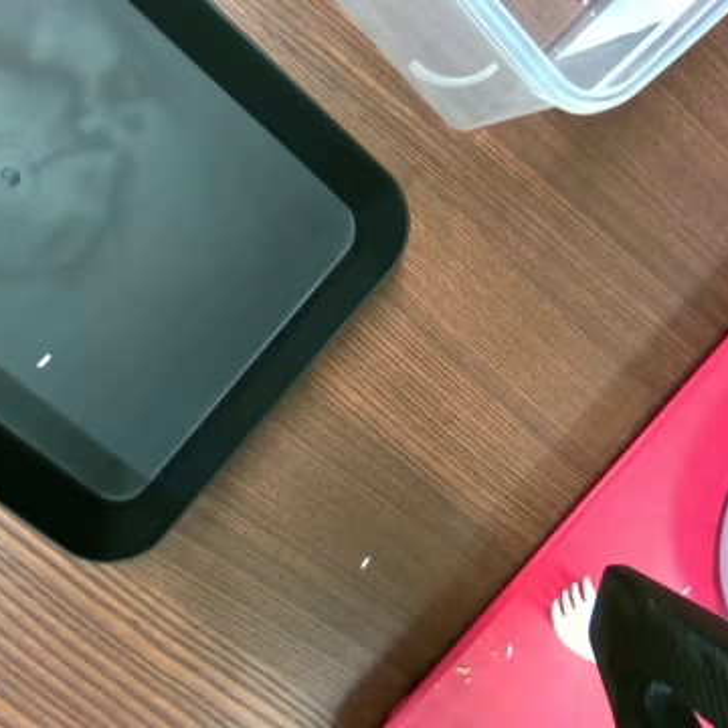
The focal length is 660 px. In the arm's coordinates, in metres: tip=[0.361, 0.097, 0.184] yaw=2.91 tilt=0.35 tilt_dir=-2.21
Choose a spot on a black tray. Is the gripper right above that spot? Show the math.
Black tray: at (106, 528)
Going straight down, the gripper lands at: (215, 383)
Offset right in the image ≈ -0.047 m
Offset up in the image ≈ -0.059 m
Image right, in the arm's axes = (cos(yaw), sin(yaw)) = (cos(2.91), sin(2.91)) = (-0.973, 0.230)
Image up, in the arm's axes = (-sin(yaw), cos(yaw)) = (-0.230, -0.973)
Move = offset right × image right + offset up × image up = -0.047 × (-0.973, 0.230) + (-0.059) × (-0.230, -0.973) = (0.059, 0.047) m
Target = tip + move = (0.361, 0.097) + (0.059, 0.047) = (0.420, 0.144) m
Length of the move = √(0.059² + 0.047²) = 0.075 m
Lined up (within 0.02 m)? 0.075 ≥ 0.02, so no
